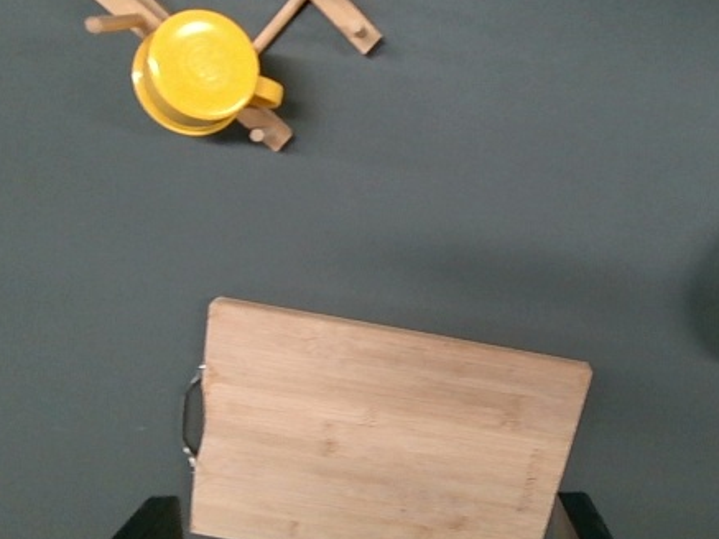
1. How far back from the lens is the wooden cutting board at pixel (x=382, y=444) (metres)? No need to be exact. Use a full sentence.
The wooden cutting board at pixel (x=382, y=444) is at a depth of 0.57 metres.
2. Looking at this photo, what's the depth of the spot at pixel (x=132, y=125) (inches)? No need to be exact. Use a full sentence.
Looking through the camera, the spot at pixel (x=132, y=125) is about 21 inches away.
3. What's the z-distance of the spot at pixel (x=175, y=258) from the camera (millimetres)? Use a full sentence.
In camera coordinates, the spot at pixel (x=175, y=258) has a depth of 553 millimetres.
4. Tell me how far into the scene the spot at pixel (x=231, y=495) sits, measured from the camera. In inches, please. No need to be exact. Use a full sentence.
In this image, the depth of the spot at pixel (x=231, y=495) is roughly 24 inches.
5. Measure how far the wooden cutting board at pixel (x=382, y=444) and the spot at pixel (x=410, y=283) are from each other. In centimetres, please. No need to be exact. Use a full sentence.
The straight-line distance between the wooden cutting board at pixel (x=382, y=444) and the spot at pixel (x=410, y=283) is 15 centimetres.
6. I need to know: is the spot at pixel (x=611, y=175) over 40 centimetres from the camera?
yes
